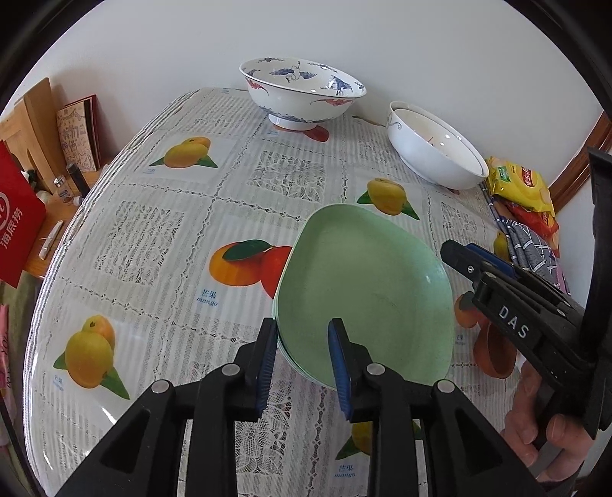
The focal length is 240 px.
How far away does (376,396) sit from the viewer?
6.8 centimetres

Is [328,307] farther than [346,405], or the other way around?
[328,307]

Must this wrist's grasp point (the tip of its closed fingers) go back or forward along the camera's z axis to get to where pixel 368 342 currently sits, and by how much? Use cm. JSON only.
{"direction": "forward", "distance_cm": 3.4}

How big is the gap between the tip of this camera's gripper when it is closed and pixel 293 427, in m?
0.080

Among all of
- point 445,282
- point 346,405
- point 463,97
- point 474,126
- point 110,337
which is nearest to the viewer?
point 346,405

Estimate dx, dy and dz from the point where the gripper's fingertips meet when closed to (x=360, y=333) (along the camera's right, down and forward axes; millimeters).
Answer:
(43, 15, 35)

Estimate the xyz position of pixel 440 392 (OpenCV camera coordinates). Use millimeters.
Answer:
(47, 43, 62)

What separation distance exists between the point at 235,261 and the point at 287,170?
0.416 feet

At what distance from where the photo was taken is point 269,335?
101mm

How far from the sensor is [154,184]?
20.8cm

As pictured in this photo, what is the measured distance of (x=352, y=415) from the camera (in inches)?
2.56

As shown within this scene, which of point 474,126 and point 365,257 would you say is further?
point 474,126

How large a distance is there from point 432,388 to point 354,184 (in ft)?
0.775

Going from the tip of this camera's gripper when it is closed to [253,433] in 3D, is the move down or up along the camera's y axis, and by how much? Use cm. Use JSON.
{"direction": "down", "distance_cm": 8.2}

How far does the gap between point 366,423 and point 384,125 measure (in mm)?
472

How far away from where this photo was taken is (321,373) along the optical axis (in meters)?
0.123

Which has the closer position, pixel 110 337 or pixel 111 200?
pixel 110 337

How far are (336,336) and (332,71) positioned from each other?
1.321ft

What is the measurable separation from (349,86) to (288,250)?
292mm

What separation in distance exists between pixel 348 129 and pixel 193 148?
9.53 inches

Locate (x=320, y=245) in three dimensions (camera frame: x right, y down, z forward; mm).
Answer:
(14, -16, 177)

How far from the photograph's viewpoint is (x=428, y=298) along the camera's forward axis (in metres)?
0.182

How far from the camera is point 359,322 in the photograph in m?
0.170

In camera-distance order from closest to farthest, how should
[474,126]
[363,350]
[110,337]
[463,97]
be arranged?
[363,350]
[110,337]
[463,97]
[474,126]

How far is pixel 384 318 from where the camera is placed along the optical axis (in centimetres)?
17.6

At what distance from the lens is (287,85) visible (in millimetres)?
311

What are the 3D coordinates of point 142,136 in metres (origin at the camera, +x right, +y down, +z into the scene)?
(-0.229, -0.186, 0.242)
